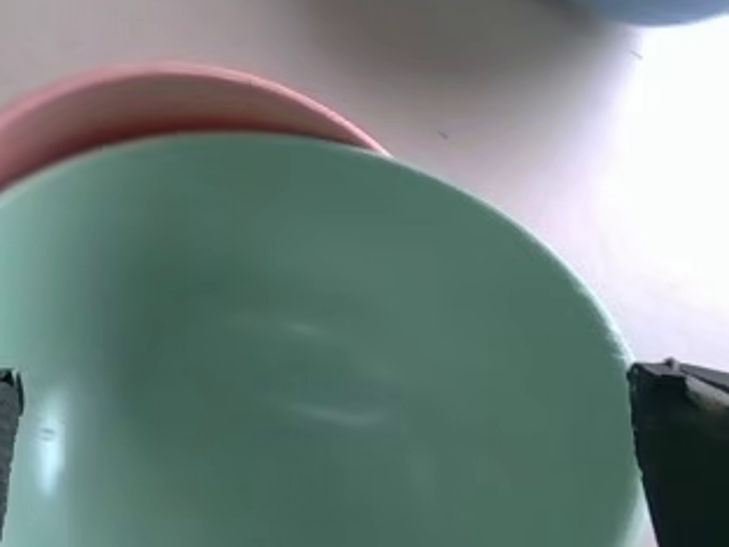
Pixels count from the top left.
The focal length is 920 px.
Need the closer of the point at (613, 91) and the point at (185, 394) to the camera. The point at (185, 394) is closer.
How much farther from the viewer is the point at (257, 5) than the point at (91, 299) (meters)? My estimate is 0.095 m.
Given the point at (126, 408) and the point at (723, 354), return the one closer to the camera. The point at (126, 408) is closer to the camera.
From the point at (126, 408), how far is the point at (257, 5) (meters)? 0.144 m or so.
